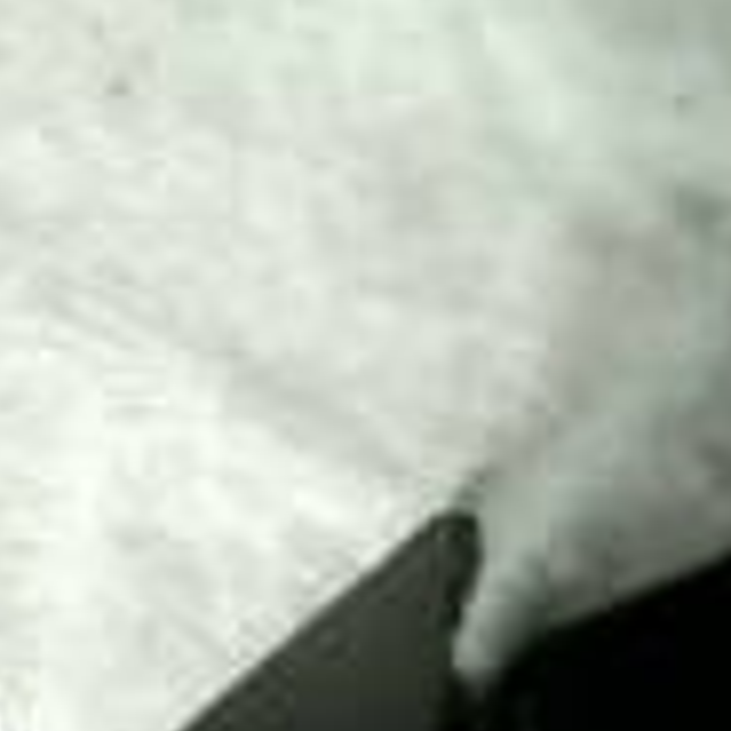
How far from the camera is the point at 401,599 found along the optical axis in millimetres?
166

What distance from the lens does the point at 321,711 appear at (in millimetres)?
142

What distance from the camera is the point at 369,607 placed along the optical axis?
16.4cm

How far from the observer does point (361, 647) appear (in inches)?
6.10
